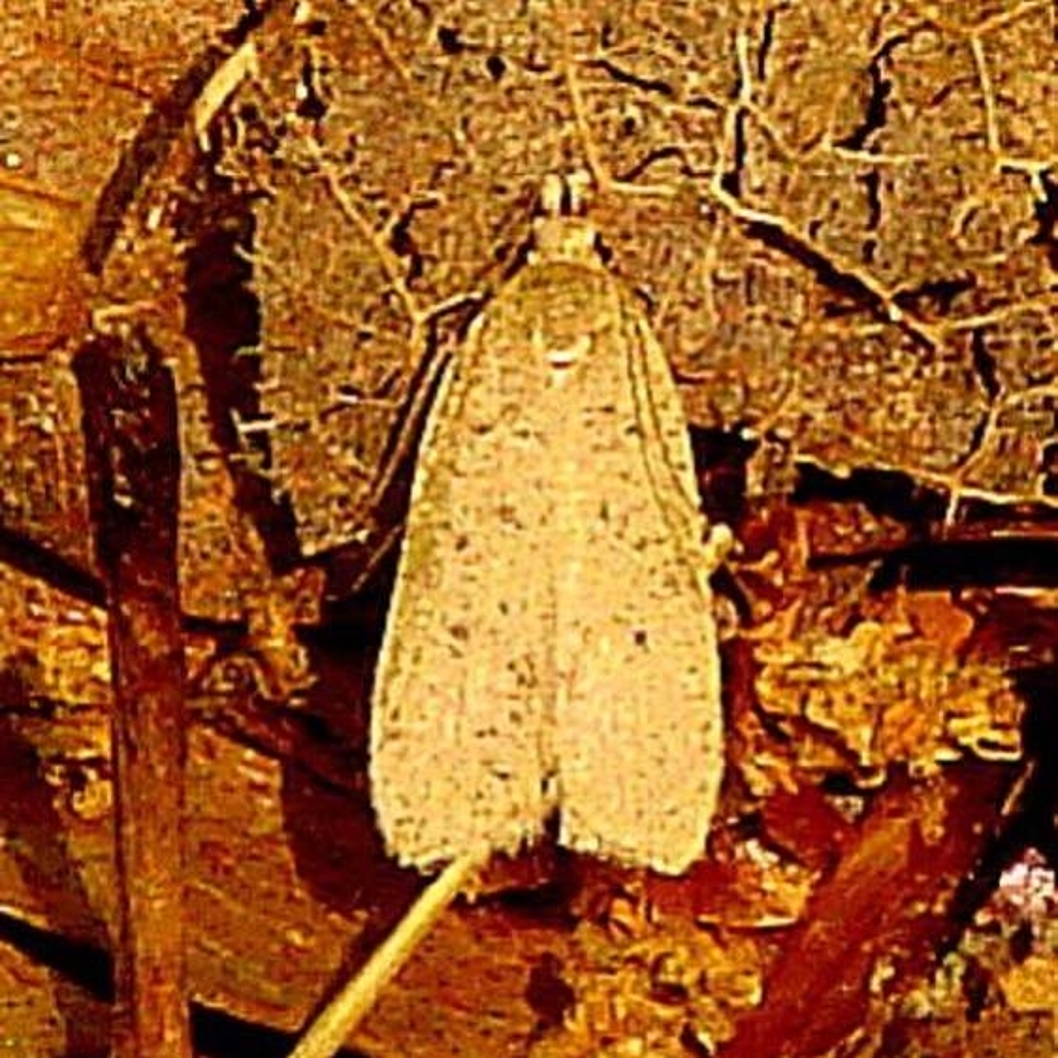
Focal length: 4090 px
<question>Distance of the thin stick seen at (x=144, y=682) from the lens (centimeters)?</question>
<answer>9.1 cm.</answer>
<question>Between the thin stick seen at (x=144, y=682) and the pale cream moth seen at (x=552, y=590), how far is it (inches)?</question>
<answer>0.4 in.</answer>
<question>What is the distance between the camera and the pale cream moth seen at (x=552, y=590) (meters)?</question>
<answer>0.092 m.</answer>
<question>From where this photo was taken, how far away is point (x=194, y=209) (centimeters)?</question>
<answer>9.6 cm.</answer>
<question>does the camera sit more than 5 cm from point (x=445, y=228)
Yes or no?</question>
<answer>Yes.</answer>
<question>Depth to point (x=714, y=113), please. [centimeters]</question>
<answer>9.0 cm.</answer>
